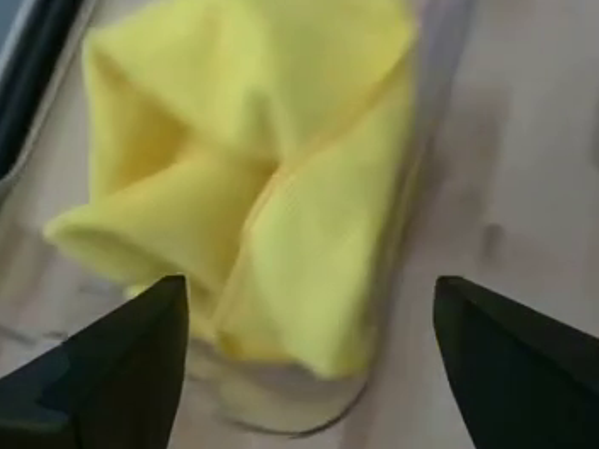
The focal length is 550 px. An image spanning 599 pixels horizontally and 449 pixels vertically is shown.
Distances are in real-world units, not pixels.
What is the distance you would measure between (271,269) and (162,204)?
0.052 m

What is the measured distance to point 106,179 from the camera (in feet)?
0.826

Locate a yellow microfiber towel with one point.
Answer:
(244, 181)

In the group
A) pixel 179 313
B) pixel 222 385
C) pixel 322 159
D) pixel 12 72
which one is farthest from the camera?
pixel 12 72

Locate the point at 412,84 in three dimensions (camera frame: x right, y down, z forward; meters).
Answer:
(0.044, -0.055, 0.219)

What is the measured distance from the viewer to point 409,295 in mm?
294

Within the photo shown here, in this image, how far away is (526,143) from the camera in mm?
307

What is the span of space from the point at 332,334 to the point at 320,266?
25 millimetres

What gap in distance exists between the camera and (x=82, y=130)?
0.328m

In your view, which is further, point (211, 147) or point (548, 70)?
point (548, 70)

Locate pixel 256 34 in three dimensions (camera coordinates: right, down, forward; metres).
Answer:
(-0.017, -0.075, 0.215)

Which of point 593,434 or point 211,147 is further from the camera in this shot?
point 211,147

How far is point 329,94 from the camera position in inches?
8.36

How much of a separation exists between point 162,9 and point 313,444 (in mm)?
222

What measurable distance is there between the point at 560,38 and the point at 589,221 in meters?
0.107

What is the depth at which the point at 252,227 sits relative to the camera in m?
0.205

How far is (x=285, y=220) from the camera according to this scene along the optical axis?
0.201 metres

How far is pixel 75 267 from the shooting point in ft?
1.022
